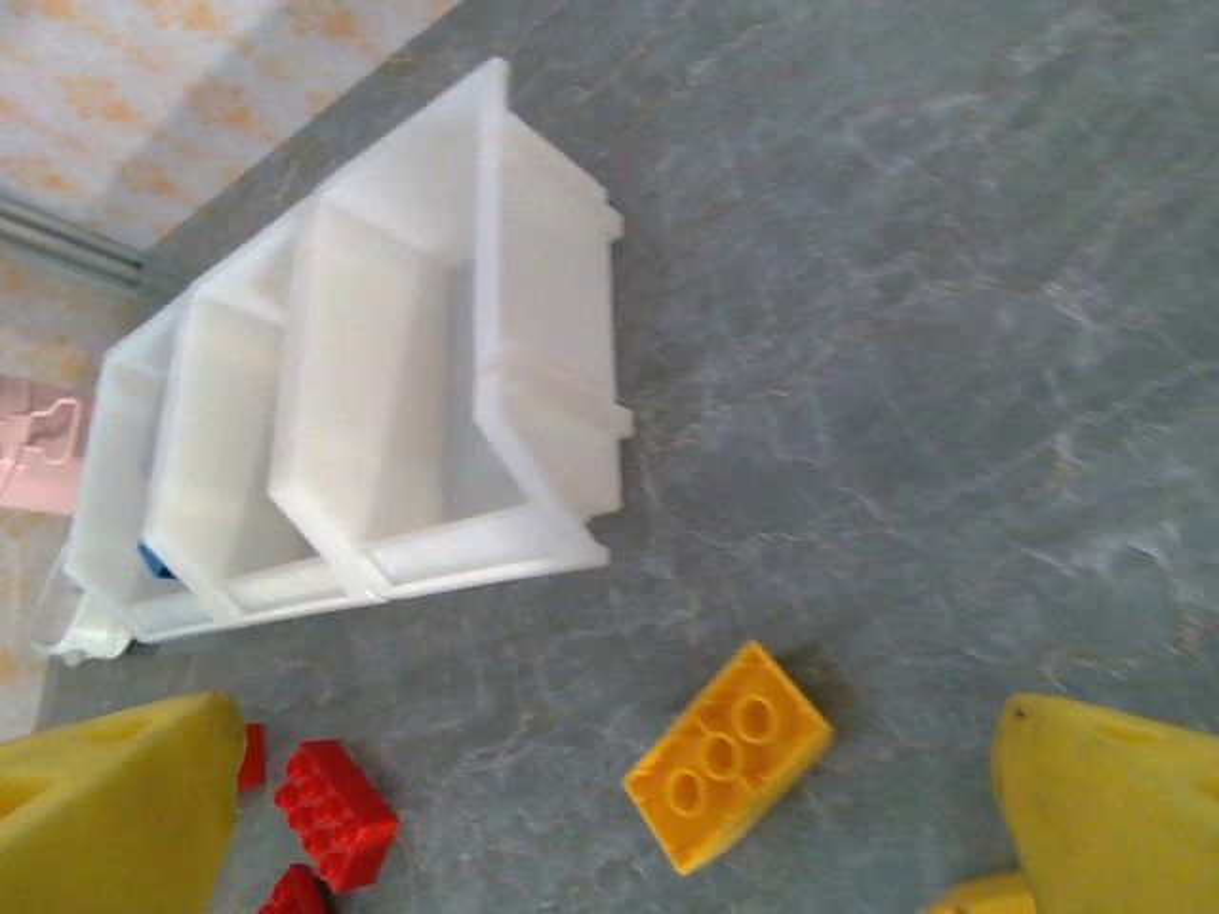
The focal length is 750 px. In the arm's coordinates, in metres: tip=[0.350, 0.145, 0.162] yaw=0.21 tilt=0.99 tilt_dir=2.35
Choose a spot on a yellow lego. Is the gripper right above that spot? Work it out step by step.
Yellow lego: at (751, 734)
Spot straight below the gripper: (957, 716)
Gap right in the image ≈ -0.051 m
Gap up in the image ≈ -0.004 m
Image right, in the arm's axes = (cos(yaw), sin(yaw)) = (cos(0.21), sin(0.21)) = (0.978, 0.208)
Image up, in the arm's axes = (-sin(yaw), cos(yaw)) = (-0.208, 0.978)
Move = gap right * image right + gap up * image up = -0.051 * (0.978, 0.208) + (-0.004) * (-0.208, 0.978) = (-0.049, -0.015) m
Target = tip + move = (0.350, 0.145) + (-0.049, -0.015) = (0.301, 0.130) m
Distance to move = sqrt((-0.049)^2 + (-0.015)^2) = 0.051 m
Lined up (within 0.02 m)? 0.051 >= 0.02, so no
